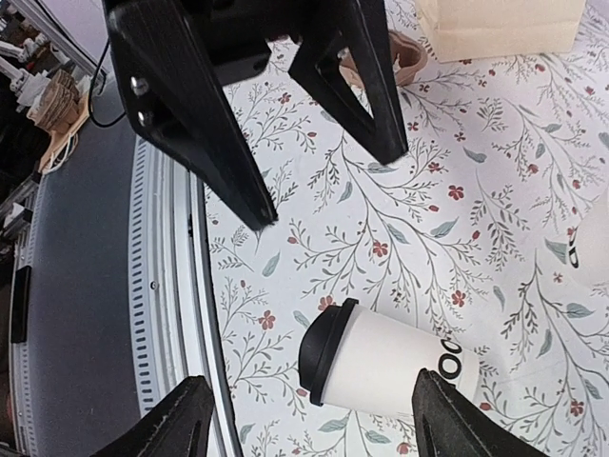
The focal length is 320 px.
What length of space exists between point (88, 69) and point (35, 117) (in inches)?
7.25

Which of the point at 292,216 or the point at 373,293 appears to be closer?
the point at 373,293

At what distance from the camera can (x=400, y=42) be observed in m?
0.339

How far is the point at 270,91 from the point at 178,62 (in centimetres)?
38.6

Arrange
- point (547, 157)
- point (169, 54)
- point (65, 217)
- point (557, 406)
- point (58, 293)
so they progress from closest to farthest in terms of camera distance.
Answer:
1. point (169, 54)
2. point (557, 406)
3. point (547, 157)
4. point (58, 293)
5. point (65, 217)

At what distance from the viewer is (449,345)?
0.212 metres

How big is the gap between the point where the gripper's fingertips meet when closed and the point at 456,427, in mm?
46

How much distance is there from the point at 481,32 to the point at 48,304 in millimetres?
790

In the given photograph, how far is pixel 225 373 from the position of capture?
30.7 centimetres

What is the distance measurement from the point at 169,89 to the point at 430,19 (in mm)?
376

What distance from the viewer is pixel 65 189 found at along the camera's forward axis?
0.547 meters

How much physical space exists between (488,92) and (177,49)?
373 millimetres

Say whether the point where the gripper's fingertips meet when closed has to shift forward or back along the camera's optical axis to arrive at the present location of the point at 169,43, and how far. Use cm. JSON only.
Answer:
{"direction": "back", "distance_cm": 2.0}

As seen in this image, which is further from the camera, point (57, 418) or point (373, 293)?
point (57, 418)

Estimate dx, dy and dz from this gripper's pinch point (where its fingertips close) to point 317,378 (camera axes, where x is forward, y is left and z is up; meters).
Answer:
(0.104, -0.006, -0.047)

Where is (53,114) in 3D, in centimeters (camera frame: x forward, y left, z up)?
(56.1, 58.1, 25.7)

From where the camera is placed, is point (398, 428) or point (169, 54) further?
point (398, 428)

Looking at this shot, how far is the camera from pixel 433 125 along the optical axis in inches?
13.08

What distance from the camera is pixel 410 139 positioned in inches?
13.18

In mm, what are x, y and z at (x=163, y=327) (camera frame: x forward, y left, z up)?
(348, 170, -120)

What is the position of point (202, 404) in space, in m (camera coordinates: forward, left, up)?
(0.093, 0.034, -0.059)

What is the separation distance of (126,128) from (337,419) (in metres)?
0.586

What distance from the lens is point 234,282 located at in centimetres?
34.1

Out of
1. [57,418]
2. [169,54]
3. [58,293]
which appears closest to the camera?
[169,54]

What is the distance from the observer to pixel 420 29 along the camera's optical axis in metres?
0.393

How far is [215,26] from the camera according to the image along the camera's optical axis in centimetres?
10.9

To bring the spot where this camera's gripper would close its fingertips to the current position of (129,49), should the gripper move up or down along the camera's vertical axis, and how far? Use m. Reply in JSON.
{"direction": "up", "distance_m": 0.101}
